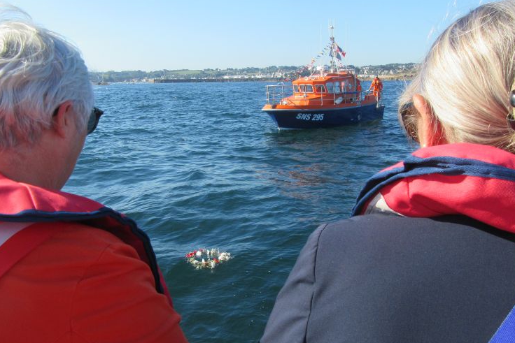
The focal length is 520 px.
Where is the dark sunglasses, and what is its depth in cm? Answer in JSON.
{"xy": [92, 119], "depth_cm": 80.2}
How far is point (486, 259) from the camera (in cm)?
55.1
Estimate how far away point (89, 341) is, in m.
0.61
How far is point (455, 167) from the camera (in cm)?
55.9
